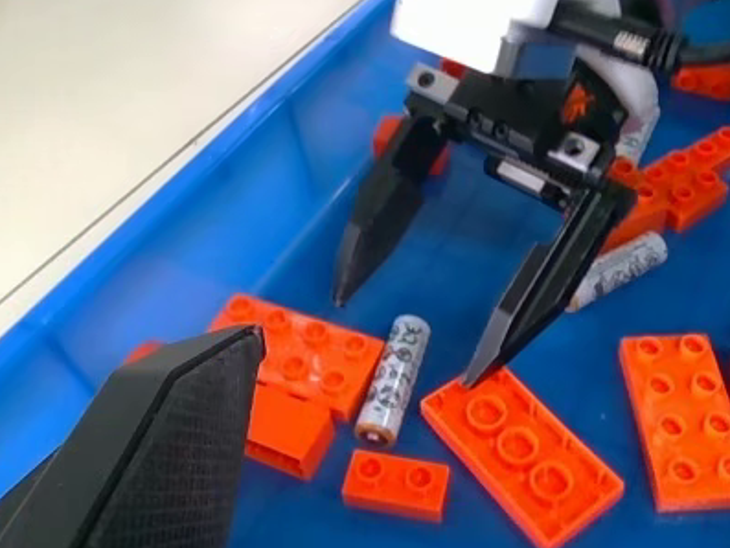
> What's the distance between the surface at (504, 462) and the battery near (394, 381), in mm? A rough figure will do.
44
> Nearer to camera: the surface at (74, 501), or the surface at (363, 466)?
surface at (74, 501)
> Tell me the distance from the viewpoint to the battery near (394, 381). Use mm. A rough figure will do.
229
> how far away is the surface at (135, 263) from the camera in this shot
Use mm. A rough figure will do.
222
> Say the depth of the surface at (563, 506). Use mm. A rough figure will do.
199
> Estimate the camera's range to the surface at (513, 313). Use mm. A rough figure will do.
216
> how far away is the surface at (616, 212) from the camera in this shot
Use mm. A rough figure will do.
217
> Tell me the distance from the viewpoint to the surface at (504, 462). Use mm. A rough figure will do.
206
